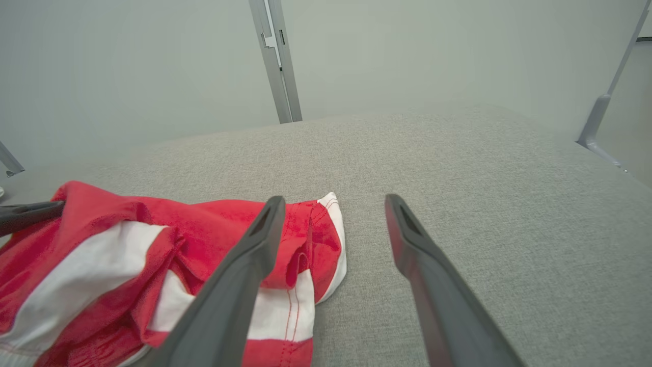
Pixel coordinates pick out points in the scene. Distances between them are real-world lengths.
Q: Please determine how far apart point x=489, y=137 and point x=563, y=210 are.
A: About 14.5 cm
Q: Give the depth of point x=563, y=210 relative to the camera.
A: About 22.8 cm
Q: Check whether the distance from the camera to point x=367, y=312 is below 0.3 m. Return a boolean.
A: True
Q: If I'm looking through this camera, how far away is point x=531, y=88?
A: About 73.9 cm
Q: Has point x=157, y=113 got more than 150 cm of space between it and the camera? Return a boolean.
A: False
